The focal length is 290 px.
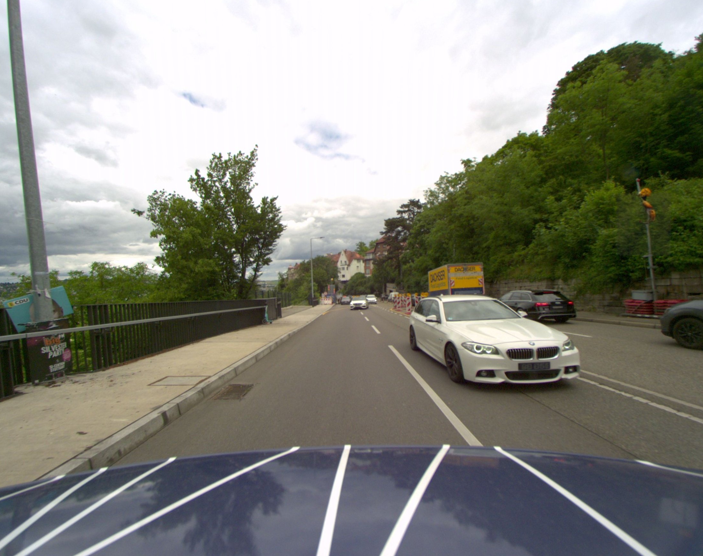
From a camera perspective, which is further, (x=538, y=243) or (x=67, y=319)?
(x=538, y=243)

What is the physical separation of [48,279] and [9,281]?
7.29ft

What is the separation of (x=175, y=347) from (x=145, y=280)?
26.0m

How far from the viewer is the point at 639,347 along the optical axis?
749 cm

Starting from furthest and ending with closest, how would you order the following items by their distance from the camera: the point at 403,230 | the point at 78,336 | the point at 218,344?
the point at 403,230, the point at 218,344, the point at 78,336

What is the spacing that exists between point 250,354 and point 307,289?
48.8 metres

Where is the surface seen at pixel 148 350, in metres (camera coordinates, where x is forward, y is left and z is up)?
(7.09, 5.07, -1.82)

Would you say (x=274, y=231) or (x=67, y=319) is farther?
(x=274, y=231)

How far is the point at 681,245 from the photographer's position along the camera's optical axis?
33.6 ft

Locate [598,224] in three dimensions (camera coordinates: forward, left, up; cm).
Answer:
(1442, -1186, 251)

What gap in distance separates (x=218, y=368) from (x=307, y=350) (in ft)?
10.8

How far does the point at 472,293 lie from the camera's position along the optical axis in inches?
820

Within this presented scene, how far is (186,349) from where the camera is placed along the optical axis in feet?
28.2

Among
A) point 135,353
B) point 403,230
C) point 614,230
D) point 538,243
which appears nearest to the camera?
point 135,353

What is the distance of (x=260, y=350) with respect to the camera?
27.2 ft

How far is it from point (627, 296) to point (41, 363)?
18725 mm

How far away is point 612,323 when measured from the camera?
36.9ft

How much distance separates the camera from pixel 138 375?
5746mm

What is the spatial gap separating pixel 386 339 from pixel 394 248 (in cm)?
5655

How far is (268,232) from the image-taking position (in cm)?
1491

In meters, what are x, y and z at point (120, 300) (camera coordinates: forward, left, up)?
(25.86, 20.78, -2.08)

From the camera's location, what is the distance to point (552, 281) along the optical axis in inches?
697

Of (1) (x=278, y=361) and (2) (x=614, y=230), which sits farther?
(2) (x=614, y=230)
